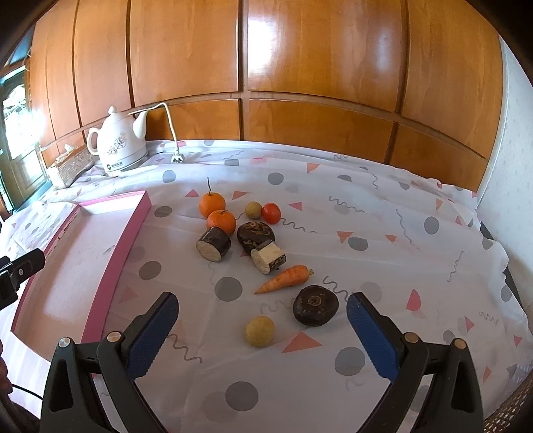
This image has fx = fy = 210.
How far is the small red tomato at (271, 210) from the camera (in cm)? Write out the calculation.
Real size: about 3.1 cm
Edge pixels: (271, 202), (271, 223)
Apparent size = 223 - 202 = 21 px
Distance = focal length * real size / apparent size = 210 * 3.1 / 21 = 31.0 cm
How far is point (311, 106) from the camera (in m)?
0.408
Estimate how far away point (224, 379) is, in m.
0.140
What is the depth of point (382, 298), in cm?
20.4
